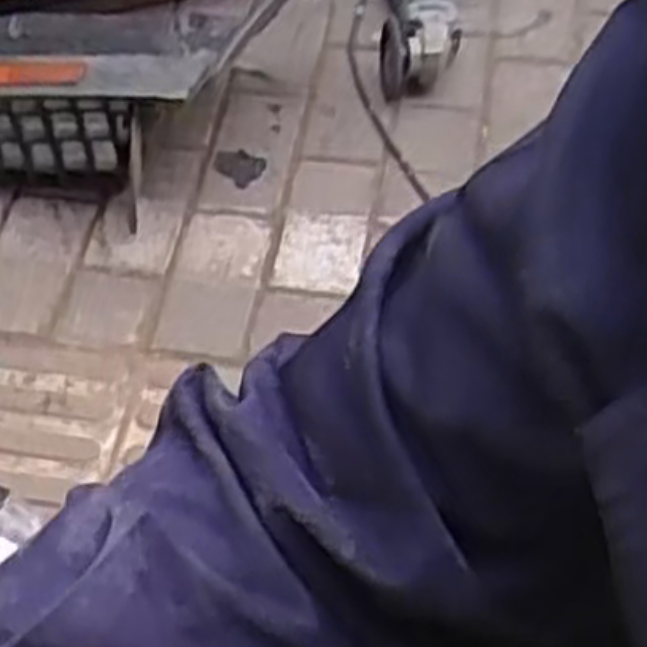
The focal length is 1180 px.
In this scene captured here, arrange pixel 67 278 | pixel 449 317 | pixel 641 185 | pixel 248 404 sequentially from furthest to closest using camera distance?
pixel 67 278 → pixel 248 404 → pixel 449 317 → pixel 641 185

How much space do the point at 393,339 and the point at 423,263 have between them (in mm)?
30

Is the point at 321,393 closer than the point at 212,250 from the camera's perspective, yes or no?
Yes

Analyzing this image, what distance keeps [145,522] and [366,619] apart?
7.7 centimetres

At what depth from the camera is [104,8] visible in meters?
1.373

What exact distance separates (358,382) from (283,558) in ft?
0.192

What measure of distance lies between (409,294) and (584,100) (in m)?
0.080

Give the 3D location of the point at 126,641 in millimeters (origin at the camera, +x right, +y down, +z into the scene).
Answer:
(-55, 89, 324)

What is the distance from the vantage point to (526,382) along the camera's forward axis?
31.1 centimetres

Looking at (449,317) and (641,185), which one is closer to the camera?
(641,185)

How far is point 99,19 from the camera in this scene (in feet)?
4.481

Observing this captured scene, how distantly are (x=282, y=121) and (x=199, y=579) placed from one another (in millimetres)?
1045

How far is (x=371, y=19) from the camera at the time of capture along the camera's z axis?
1.421 meters

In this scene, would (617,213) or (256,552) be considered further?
(256,552)

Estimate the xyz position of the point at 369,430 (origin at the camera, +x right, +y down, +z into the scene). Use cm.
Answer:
(1.3, 3.1, 34.7)

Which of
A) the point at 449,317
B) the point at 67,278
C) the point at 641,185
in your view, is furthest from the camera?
the point at 67,278

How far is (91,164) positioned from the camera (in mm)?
1262

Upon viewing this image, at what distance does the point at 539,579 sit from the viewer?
363mm

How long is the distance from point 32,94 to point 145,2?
0.969 feet

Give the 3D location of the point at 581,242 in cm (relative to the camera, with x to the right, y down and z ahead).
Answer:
(6.2, -2.0, 29.3)

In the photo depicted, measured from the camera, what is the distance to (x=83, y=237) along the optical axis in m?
1.241

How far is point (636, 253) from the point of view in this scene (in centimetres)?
28.3

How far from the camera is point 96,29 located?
4.471 ft
